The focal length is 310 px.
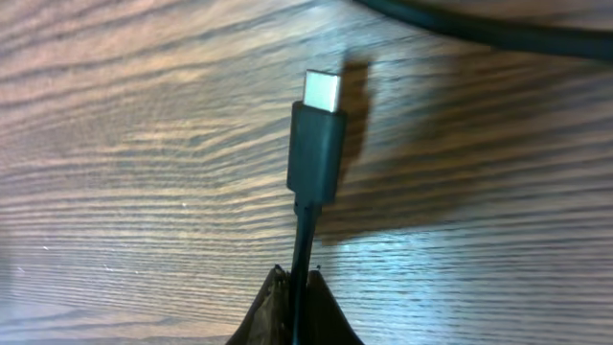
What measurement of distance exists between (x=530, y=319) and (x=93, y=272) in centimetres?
19.6

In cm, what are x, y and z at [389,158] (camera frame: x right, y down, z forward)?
(2.4, -0.4, 8.7)

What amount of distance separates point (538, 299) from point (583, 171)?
0.043 meters

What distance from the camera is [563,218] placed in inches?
3.15

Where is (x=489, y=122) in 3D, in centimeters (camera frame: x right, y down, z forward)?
(4.6, -1.2, 7.6)

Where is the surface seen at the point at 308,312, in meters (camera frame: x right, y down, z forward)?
(0.001, 0.032, 0.071)

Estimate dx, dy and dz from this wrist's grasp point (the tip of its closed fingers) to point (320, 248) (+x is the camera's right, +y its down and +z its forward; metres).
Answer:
(0.006, -0.008, 0.014)

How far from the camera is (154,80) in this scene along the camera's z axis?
100 mm

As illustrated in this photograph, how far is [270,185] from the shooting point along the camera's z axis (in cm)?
10.4

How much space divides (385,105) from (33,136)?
0.145 m

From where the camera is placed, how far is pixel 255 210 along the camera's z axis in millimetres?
111

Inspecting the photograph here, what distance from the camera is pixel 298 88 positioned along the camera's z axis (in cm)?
8.7

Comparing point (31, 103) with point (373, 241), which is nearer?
point (373, 241)

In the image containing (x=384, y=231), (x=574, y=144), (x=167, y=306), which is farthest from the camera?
(x=167, y=306)

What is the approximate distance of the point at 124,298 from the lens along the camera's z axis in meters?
0.166

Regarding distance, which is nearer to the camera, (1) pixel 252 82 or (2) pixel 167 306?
(1) pixel 252 82

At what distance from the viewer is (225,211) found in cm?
11.6

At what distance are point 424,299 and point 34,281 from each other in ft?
0.742

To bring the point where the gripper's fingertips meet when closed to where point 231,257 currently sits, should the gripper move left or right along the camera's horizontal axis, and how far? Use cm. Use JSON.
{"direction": "left", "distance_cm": 2.9}

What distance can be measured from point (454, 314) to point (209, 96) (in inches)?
4.25

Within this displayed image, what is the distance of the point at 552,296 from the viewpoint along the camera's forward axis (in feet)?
0.297

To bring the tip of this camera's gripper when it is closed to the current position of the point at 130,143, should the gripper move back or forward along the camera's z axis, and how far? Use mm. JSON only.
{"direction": "forward", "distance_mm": 20}

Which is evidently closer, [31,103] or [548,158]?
[548,158]

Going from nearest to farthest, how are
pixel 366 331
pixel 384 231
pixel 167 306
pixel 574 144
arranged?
pixel 574 144 < pixel 384 231 < pixel 366 331 < pixel 167 306

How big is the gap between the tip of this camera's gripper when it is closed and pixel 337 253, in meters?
0.019

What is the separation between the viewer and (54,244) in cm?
16.5
